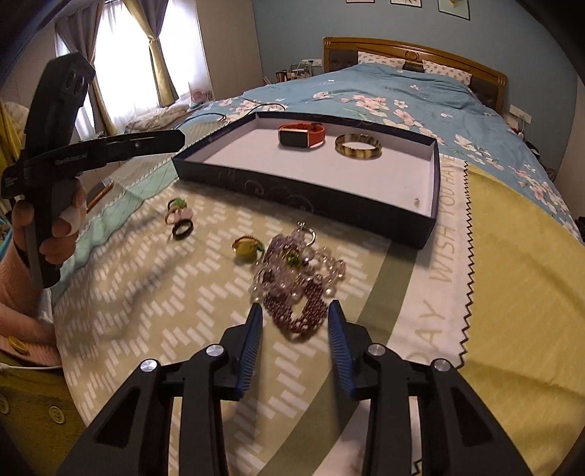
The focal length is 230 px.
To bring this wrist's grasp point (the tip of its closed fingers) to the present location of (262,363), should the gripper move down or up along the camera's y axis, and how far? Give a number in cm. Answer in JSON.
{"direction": "down", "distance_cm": 2.4}

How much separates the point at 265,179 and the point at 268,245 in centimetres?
6.5

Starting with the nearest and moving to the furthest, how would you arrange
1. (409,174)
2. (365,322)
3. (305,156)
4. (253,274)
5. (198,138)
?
(365,322)
(253,274)
(409,174)
(305,156)
(198,138)

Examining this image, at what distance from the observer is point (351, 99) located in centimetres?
59.0

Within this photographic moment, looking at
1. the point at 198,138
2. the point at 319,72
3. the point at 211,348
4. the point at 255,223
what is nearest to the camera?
the point at 211,348

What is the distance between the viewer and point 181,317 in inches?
5.35

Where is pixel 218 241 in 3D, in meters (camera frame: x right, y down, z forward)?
(-0.062, -0.010, 0.179)

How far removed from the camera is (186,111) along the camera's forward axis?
177.4 cm

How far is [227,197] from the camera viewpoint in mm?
218

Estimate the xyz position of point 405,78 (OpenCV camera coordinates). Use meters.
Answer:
(0.839, -1.313, 1.148)

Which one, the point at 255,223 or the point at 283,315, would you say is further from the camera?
the point at 255,223

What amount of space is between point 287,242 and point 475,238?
0.552 ft

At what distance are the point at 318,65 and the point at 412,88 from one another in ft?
4.262

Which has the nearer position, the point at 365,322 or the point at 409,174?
the point at 365,322

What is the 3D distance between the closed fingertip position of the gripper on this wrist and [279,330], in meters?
0.013

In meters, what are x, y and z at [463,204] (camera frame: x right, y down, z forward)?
(0.179, -0.052, 0.183)

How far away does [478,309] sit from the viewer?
4.49 inches

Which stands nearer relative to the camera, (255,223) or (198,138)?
(255,223)

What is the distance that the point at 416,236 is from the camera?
0.147 meters

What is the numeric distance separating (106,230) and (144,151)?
0.163 metres

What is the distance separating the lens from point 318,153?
26.0 cm

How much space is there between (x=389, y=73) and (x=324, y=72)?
2.738 feet

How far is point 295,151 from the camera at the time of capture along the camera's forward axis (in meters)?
0.269

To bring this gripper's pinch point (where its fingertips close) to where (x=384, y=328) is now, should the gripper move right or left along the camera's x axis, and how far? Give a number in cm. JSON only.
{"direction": "right", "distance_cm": 5.2}

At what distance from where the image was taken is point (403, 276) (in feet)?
0.461

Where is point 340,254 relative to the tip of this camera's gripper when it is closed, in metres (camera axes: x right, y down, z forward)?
(0.033, -0.036, 0.029)

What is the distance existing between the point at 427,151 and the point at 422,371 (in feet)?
0.914
